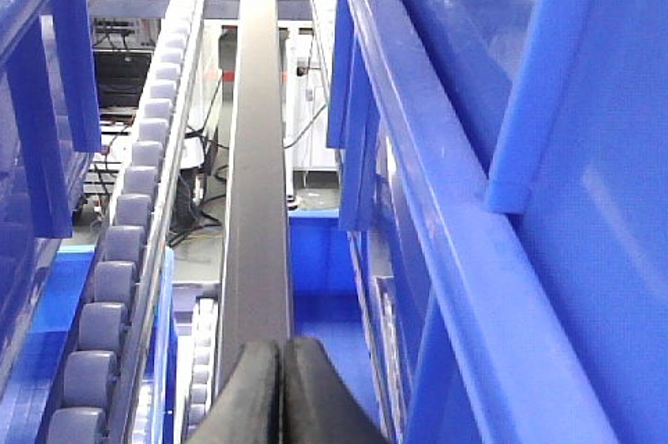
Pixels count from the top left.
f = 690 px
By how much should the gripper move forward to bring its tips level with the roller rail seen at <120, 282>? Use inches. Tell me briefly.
About 10.2 inches along the axis.
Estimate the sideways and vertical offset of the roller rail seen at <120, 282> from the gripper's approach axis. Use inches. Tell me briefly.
Shift 3.5 inches left and 4.3 inches down.
